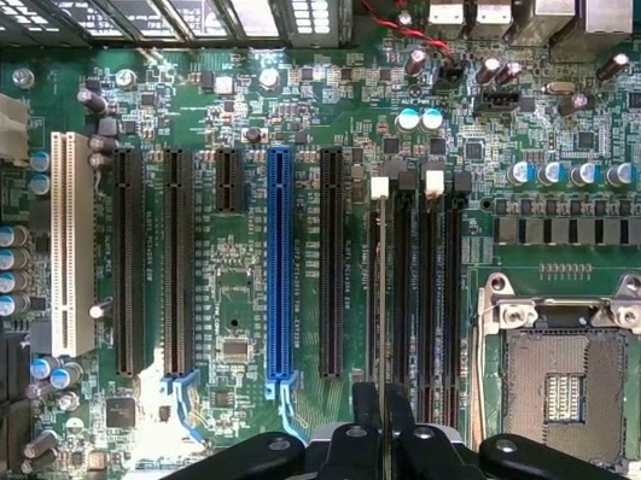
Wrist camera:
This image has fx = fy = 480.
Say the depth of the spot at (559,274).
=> About 188 millimeters.
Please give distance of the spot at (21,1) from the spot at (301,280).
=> About 137 millimeters, straight-line.
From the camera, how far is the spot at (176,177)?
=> Looks like 188 millimeters.
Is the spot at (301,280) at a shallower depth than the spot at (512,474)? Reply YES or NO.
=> NO
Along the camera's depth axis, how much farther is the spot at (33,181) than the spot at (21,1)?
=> Around 27 millimeters deeper.
